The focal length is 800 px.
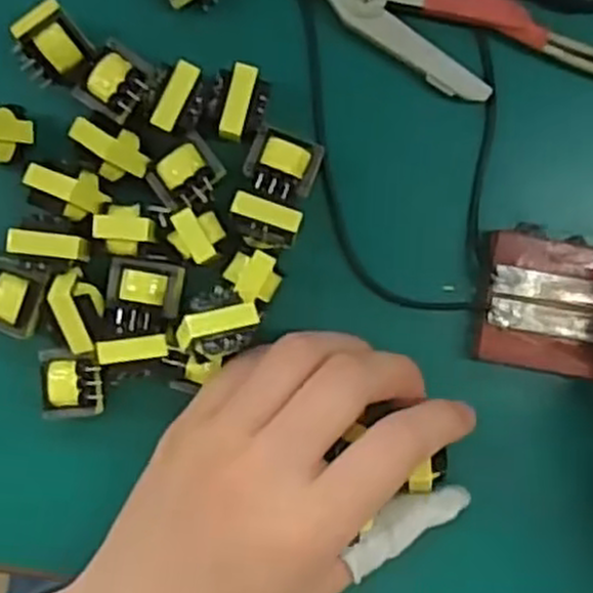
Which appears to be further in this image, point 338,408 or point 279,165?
point 279,165

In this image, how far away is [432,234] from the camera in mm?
304

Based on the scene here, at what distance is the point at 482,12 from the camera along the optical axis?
0.29 metres

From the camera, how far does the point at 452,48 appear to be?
0.30 m

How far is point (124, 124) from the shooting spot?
0.939 ft

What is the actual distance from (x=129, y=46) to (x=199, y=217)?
6.6 centimetres

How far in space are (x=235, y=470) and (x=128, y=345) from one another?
0.06 metres

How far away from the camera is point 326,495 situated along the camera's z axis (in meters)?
0.25

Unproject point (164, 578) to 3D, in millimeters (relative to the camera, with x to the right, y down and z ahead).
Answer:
(-42, 90, 259)

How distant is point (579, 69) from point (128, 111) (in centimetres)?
16.8

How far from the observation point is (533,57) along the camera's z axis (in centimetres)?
29.8

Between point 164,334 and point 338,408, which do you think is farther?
point 164,334

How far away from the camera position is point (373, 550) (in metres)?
0.28

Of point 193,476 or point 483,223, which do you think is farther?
point 483,223

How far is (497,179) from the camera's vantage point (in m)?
0.30

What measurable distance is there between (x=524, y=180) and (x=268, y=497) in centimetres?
15.3

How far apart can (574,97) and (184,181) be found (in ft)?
0.49

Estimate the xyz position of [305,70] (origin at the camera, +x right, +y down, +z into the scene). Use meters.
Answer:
(0.003, -0.085, 0.301)

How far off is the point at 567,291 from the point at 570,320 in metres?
0.01

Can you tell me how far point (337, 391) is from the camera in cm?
25.8

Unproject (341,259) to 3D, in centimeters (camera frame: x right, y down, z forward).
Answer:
(1.7, -1.4, 30.4)
